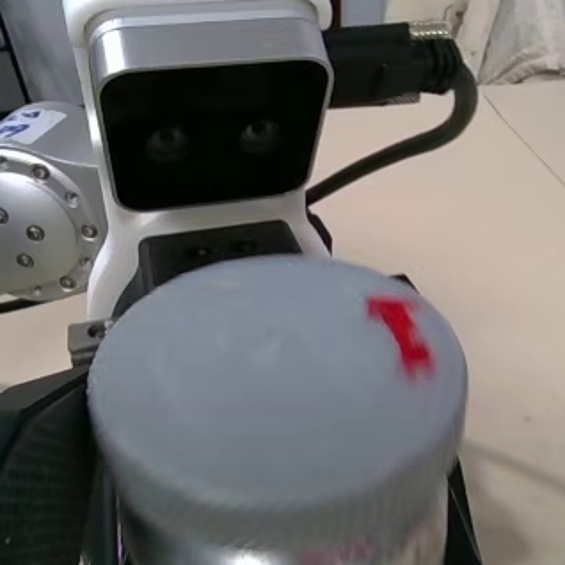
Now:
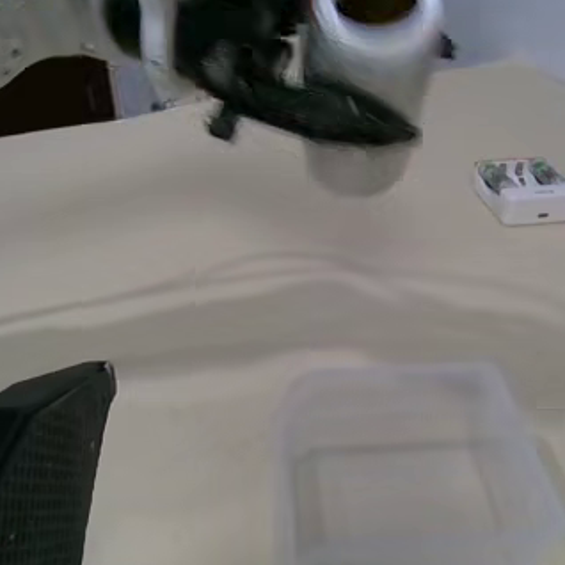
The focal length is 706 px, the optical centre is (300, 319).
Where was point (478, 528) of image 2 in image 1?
out of view
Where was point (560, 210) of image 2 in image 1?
out of view
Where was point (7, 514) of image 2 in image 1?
on the gripper
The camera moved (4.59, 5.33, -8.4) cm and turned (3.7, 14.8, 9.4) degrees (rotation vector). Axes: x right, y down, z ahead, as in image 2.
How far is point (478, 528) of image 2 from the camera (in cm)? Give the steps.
Same point in image 1: out of view, so can't triangulate
Depth ≈ 30.1 cm
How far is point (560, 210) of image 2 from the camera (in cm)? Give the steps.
Same point in image 1: out of view, so can't triangulate
Depth ≈ 53.5 cm
